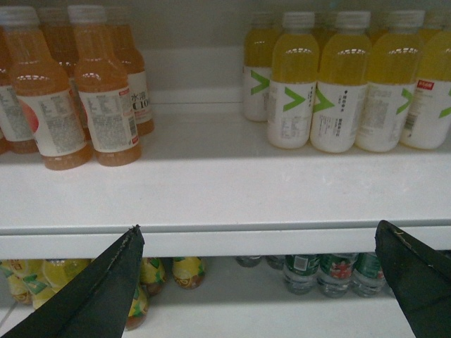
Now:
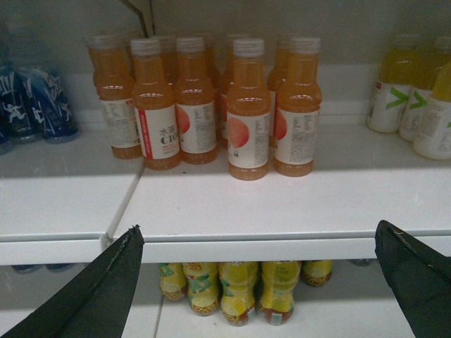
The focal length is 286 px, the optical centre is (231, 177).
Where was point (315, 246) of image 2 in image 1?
[75, 243]
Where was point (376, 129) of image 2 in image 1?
[249, 118]
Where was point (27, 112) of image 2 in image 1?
out of view
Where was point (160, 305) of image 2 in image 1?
[11, 308]
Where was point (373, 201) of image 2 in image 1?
[173, 192]
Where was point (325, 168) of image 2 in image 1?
[155, 158]
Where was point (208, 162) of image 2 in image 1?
[33, 151]
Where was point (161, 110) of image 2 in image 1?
out of view
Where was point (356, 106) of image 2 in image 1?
[232, 94]
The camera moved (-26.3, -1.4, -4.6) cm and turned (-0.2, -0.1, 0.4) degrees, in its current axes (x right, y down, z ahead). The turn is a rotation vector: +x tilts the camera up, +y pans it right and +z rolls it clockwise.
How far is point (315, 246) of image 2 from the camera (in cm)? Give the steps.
Match in image 1: (75, 243)
Lens distortion: small
Without the rotation = (75, 243) rotated by (0.2, 0.1, -0.4) degrees = (76, 243)
Parallax in x = 76 - 315 = -239 px
Pixels from centre = 76 - 231 = -155 px
Depth = (focal length × move right - pixels from centre × move ahead) / parallax = (286 × (-26.3) - (-155) × (-4.6)) / (-239) = (-7521.8 - 713) / (-239) = -8234.8 / (-239) = 34.5 cm
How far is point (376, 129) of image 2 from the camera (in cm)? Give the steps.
Match in image 1: (249, 118)
Lens distortion: small
Without the rotation = (249, 118) rotated by (0.2, 0.1, -0.4) degrees = (249, 117)
Parallax in x = 249 - 376 = -127 px
Pixels from centre = 249 - 231 = 18 px
Depth = (focal length × move right - pixels from centre × move ahead) / parallax = (286 × (-26.3) - 18 × (-4.6)) / (-127) = (-7521.8 - (-82.8)) / (-127) = -7439 / (-127) = 58.6 cm
